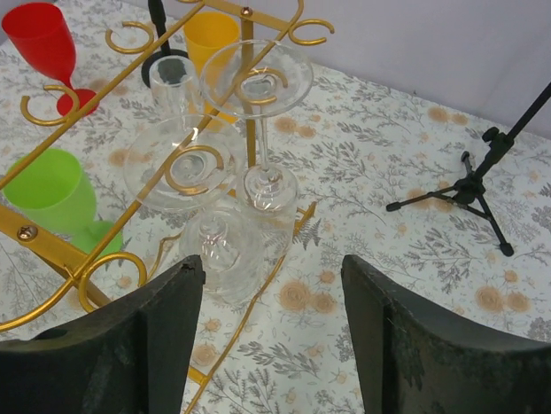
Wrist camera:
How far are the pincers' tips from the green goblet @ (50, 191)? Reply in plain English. I estimate 16.3 inches.
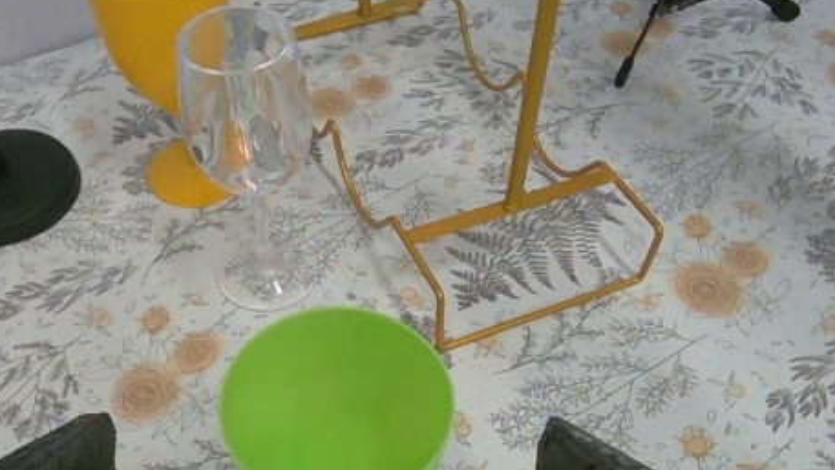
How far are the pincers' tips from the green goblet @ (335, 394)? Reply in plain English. I estimate 7.3 inches.
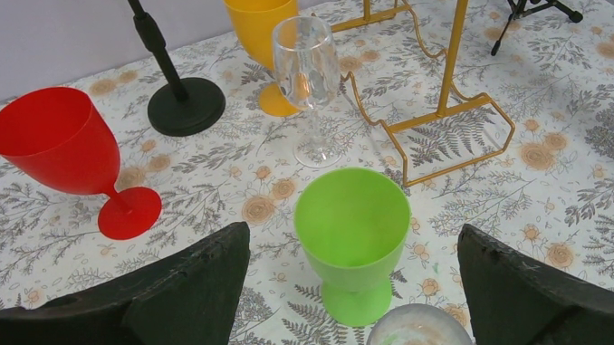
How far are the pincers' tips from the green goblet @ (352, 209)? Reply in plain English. I estimate 7.3 inches.
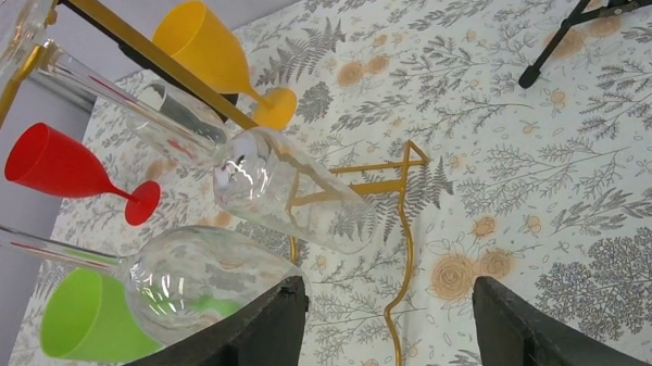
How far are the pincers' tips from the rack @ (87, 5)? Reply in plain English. I estimate 10.1 inches.
